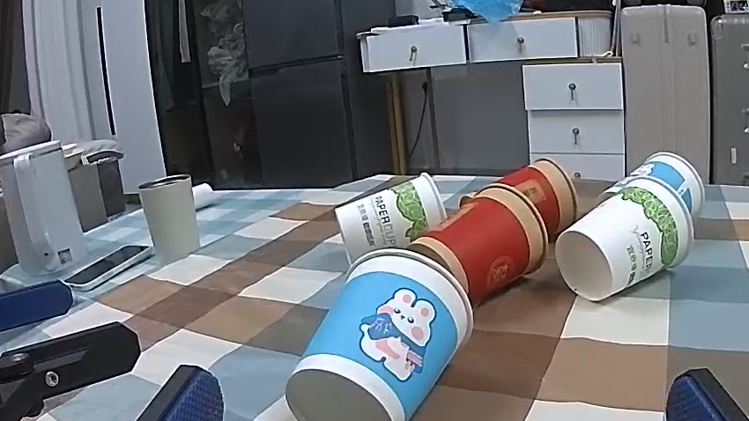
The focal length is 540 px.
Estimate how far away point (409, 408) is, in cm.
22.4
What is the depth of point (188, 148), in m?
2.678
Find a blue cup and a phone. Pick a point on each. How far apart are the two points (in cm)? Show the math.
Blue cup: pixel (402, 317), depth ≈ 24.0 cm
Phone: pixel (133, 254), depth ≈ 80.5 cm
Difference in the image plane ≈ 50.5 cm
Depth difference = 80.5 - 24.0 = 56.5 cm
Straight-line distance = √(difference in the image plane² + depth difference²) = √(50.5² + 56.5²) = 75.8 cm
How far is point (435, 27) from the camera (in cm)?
185.1
